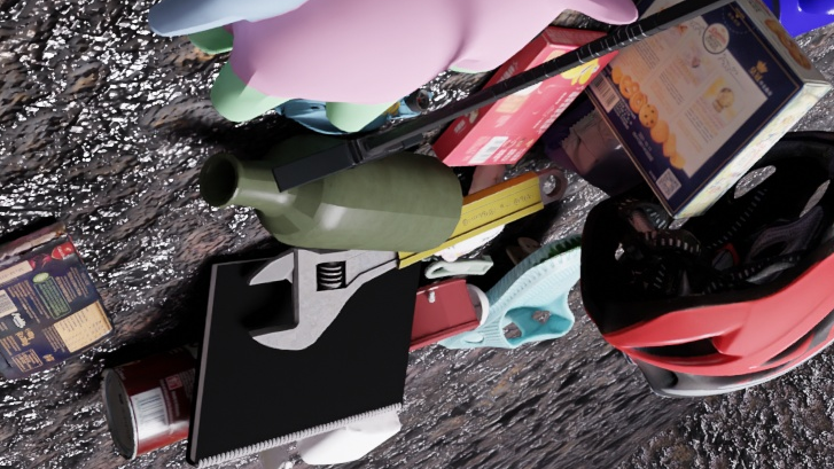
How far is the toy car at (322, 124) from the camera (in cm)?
62.9
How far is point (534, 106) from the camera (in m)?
0.770
